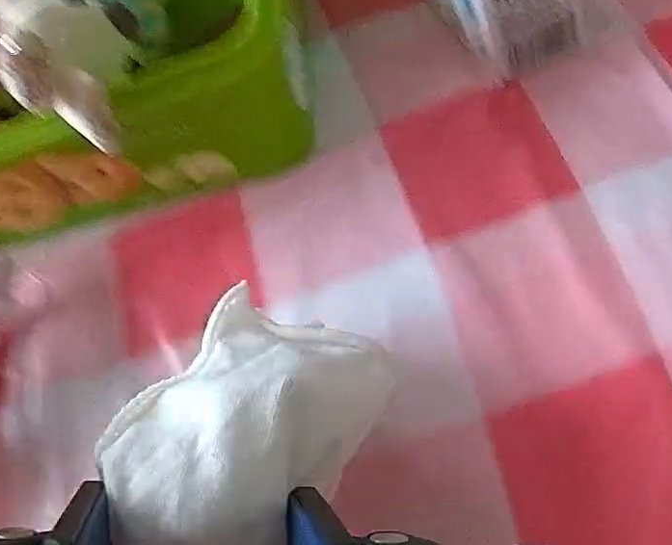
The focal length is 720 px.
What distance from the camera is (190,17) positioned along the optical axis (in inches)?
12.54

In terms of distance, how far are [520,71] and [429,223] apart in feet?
0.225

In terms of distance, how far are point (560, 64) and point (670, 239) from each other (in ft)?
0.255

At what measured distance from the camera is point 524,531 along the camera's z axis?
0.578 feet

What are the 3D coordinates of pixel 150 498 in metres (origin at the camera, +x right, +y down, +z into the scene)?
(-0.032, 0.039, 0.118)

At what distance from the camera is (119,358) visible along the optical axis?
0.794ft

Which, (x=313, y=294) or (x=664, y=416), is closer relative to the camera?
(x=664, y=416)

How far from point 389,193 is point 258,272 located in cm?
5.1

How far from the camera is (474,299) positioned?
0.212 metres

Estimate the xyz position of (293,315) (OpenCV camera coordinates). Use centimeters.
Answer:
(-1.3, 1.4, 22.9)

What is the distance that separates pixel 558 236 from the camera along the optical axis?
213mm

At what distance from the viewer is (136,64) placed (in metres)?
0.236

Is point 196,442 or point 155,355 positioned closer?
point 196,442

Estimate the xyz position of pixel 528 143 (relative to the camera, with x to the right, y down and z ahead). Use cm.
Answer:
(6.5, -4.3, 23.2)

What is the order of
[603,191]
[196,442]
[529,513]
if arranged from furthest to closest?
[603,191] > [529,513] > [196,442]

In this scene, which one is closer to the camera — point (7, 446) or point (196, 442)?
point (196, 442)

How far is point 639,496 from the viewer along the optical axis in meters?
0.171

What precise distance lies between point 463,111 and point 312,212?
0.064 meters

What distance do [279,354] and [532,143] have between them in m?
0.139

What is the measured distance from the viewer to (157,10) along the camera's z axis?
10.71 inches

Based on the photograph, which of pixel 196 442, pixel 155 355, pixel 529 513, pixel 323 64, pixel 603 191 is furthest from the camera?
pixel 323 64

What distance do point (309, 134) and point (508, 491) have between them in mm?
140

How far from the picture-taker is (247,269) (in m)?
0.243
